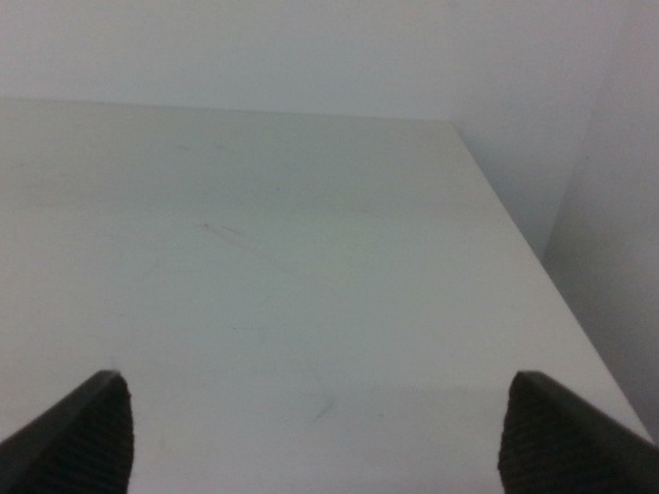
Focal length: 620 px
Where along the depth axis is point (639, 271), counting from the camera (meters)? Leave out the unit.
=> 0.579
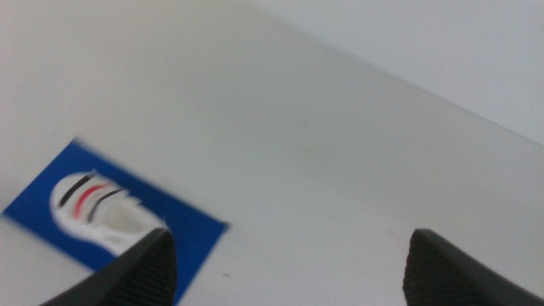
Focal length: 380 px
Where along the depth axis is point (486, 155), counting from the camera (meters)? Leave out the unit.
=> 0.491
